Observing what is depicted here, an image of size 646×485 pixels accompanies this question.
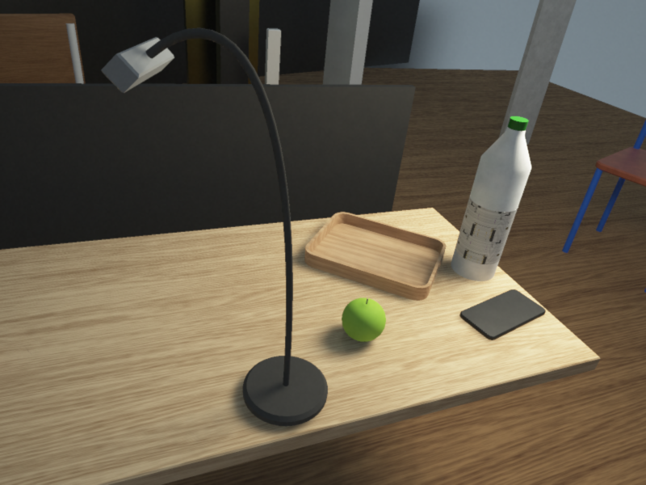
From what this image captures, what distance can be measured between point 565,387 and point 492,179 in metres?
1.065

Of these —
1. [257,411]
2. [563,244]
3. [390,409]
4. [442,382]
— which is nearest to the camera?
[257,411]

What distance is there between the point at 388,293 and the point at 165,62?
0.569 metres

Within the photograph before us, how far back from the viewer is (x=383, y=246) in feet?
3.381

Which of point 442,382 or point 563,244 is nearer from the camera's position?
point 442,382

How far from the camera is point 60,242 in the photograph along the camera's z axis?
3.732 ft

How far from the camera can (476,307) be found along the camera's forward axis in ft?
2.863

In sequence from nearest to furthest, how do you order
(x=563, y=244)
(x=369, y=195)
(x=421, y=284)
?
(x=421, y=284)
(x=369, y=195)
(x=563, y=244)

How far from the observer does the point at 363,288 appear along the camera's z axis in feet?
2.962

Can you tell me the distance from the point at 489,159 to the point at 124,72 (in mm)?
634

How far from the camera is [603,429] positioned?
1.464m

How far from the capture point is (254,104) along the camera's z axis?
1127 millimetres

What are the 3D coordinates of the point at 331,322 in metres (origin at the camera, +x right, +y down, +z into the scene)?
(0.014, 0.133, 0.814)

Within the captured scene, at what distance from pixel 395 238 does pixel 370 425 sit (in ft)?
1.568

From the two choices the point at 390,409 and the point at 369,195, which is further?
the point at 369,195

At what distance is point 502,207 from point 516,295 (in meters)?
0.173

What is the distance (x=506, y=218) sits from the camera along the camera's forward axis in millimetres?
888

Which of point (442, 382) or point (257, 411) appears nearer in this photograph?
point (257, 411)

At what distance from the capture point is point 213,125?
1119 mm

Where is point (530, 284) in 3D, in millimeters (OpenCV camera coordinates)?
(887, 178, 2089)

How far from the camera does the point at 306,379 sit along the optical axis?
26.75 inches

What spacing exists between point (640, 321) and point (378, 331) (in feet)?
5.520

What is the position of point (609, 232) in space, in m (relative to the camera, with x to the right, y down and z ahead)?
(1.511, -0.053, 2.577)
